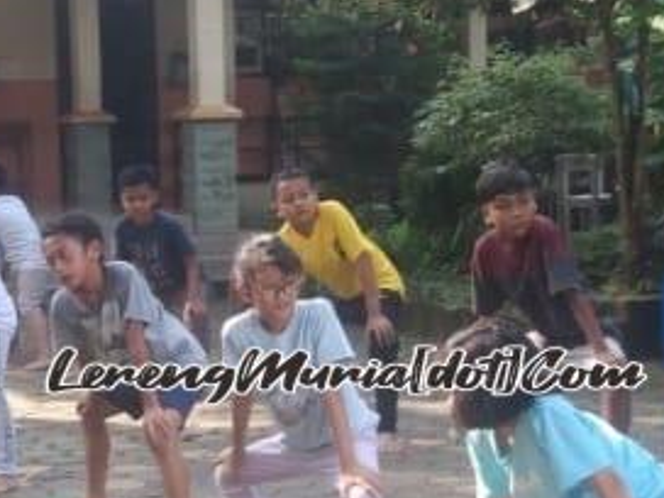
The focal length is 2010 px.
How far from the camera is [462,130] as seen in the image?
14945 millimetres

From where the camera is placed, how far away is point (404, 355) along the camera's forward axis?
44.1 ft

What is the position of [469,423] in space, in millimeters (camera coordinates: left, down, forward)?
(-314, 398, 4556)

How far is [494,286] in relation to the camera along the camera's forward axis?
8087 mm

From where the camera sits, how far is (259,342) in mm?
6219

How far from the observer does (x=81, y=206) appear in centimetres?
1806

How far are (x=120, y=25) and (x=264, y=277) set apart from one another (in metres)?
13.8

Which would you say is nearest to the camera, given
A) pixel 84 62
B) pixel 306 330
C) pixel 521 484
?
pixel 521 484

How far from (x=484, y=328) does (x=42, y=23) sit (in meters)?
14.8

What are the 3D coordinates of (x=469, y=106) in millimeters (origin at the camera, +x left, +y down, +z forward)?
(-1024, -1055, 14979)

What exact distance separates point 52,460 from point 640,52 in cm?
528

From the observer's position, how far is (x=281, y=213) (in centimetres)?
890

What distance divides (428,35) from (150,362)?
1086cm

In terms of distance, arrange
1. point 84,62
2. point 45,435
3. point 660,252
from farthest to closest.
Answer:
point 84,62, point 660,252, point 45,435

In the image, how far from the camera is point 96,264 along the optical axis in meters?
7.37

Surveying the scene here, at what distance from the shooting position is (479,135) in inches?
583

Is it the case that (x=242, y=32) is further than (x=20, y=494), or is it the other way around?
(x=242, y=32)

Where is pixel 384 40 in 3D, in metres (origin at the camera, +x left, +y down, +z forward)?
(-0.47, -1.87, 18.18)

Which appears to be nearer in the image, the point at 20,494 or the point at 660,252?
the point at 20,494

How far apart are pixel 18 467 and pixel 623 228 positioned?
534cm

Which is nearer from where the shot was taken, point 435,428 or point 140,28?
point 435,428

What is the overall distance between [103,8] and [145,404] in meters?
12.9

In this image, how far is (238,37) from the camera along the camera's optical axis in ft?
65.7
